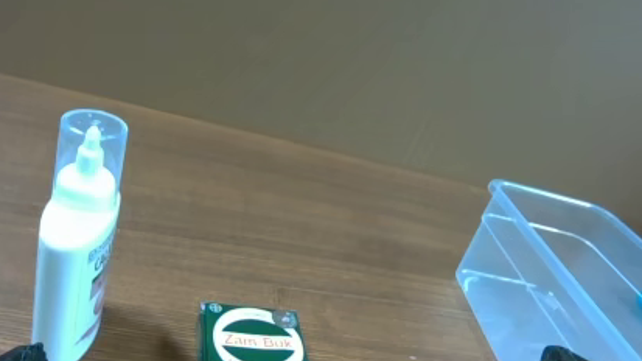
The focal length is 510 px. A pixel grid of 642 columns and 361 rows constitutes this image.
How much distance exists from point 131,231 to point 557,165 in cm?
57.0

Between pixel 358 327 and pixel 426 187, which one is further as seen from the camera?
pixel 426 187

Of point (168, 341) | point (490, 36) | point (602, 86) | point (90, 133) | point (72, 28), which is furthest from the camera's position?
point (602, 86)

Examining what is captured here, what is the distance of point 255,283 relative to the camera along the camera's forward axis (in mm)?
382

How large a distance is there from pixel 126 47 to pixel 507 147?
0.492 metres

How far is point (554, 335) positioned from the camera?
346 millimetres

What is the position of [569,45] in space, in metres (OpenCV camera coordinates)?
(0.297, -0.160, 0.619)

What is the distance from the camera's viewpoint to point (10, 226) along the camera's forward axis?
34.9cm

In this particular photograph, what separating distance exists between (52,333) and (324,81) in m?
0.433

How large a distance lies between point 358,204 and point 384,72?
17.0 cm

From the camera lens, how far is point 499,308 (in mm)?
410

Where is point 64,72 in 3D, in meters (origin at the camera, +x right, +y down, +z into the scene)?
(-0.294, -0.124, 0.565)

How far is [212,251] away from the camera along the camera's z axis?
399 millimetres

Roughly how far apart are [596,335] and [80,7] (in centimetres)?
55.9

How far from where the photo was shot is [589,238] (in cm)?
48.9

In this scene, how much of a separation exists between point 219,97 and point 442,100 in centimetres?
27.3

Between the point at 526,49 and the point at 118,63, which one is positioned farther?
the point at 526,49

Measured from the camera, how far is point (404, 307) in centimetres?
41.8

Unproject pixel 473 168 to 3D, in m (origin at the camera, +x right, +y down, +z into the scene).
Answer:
(0.204, -0.015, 0.692)

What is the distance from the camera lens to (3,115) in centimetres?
47.6

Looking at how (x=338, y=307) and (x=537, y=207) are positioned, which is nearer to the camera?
(x=338, y=307)

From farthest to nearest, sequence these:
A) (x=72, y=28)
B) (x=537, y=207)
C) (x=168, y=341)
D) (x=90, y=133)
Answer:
(x=72, y=28) > (x=537, y=207) > (x=168, y=341) > (x=90, y=133)

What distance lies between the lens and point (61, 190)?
21.9 cm
